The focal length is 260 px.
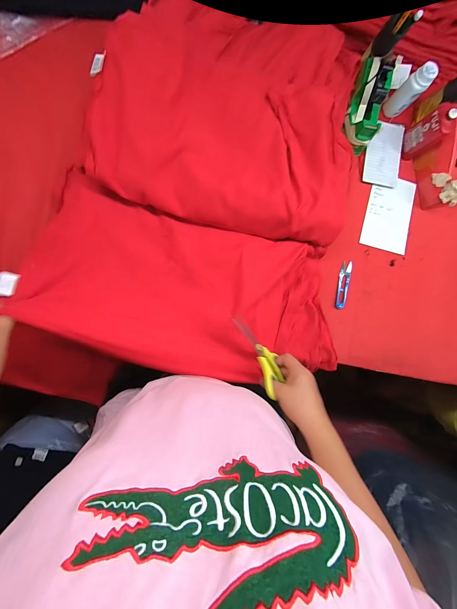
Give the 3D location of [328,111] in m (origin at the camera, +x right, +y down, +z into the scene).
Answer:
(0.184, -0.357, 0.473)

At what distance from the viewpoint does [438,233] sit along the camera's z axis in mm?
596

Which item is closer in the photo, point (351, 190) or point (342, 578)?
point (342, 578)

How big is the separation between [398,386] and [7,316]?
64.78 inches

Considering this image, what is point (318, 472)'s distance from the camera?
0.24 metres

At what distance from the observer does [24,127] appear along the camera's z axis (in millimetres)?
483

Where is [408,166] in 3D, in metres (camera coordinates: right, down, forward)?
(0.408, -0.314, 0.582)

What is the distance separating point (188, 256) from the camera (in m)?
0.49

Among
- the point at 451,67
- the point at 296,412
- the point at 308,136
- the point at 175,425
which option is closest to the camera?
the point at 175,425

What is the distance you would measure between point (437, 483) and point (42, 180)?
4.355ft

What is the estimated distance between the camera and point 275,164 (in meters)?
0.47

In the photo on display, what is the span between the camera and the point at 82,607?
141 mm

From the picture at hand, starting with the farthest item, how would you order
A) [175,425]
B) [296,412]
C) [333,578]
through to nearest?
[296,412]
[175,425]
[333,578]

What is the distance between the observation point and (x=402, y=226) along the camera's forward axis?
58.5 cm

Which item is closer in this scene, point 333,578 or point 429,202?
point 333,578

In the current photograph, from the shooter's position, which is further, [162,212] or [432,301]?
[432,301]

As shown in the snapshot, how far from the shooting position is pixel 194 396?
369mm

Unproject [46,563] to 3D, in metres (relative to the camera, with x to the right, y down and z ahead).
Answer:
(-0.115, 0.163, 0.161)

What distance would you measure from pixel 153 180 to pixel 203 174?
0.289 feet

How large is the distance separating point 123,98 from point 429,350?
818 millimetres

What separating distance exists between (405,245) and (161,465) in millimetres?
647

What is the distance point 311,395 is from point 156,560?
32.7 centimetres

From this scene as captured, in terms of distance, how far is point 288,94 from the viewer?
0.48 m
